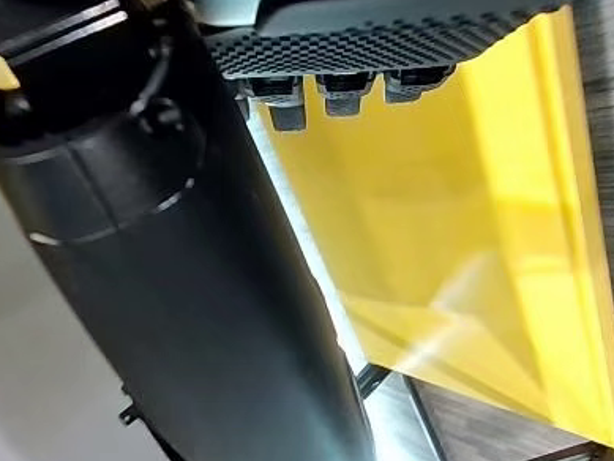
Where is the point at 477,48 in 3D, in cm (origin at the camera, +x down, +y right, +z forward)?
(-2.9, 2.7, 7.7)

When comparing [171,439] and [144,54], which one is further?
[171,439]

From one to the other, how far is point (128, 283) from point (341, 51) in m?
0.05

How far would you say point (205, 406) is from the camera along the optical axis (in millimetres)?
70

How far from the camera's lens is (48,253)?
5.6 centimetres

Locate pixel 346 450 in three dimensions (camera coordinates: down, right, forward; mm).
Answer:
(39, 7, 84)

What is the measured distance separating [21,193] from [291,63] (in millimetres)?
46

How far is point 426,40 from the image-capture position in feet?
0.23

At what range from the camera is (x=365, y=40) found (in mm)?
69

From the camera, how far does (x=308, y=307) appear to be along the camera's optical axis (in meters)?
0.07

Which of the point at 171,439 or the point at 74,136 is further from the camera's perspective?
the point at 171,439

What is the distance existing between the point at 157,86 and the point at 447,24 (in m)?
0.04

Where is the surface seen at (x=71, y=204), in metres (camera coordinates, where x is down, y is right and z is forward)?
(-0.003, -0.026, 0.051)

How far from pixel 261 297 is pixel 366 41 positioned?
40mm

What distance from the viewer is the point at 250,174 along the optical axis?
0.06m

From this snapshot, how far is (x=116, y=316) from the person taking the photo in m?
0.06

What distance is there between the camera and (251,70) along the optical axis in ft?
0.26

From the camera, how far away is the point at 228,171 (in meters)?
0.06
